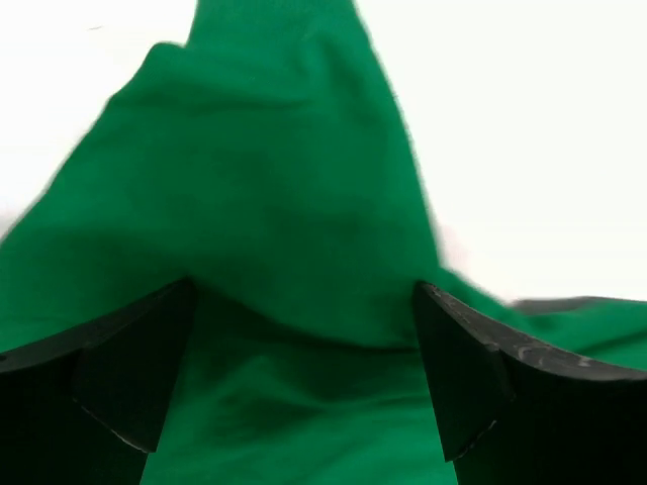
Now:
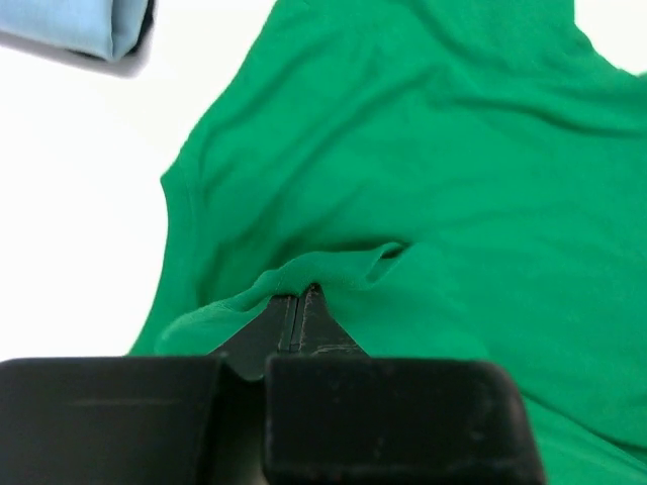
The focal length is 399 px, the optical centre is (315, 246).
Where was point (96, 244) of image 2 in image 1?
out of view
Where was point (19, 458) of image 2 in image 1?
on the gripper
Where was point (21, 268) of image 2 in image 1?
out of view
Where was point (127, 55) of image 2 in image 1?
out of view
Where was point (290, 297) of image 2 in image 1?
on the gripper
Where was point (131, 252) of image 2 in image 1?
out of view
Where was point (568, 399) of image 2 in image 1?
out of view
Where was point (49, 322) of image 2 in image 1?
out of view
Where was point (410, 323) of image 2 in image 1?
out of view
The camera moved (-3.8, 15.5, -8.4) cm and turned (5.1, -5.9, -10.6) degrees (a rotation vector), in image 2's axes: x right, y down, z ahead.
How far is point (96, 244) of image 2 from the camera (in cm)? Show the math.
Match in image 1: out of view, so can't triangulate
Estimated depth ≈ 25.9 cm
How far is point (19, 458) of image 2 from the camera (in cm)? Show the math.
Match in image 1: it moves with the camera, so can't triangulate
Estimated depth ≈ 3.0 cm
